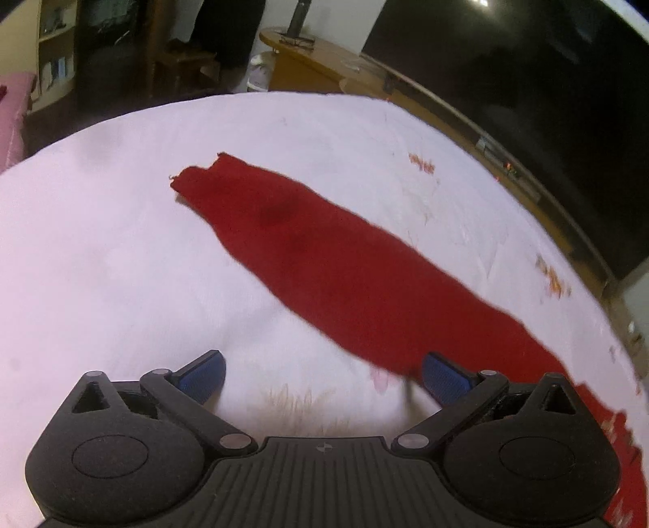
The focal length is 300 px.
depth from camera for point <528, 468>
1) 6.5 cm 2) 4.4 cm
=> 2
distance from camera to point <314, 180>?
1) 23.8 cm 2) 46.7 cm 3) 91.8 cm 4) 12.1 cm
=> 1
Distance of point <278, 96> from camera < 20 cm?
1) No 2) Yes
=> 1
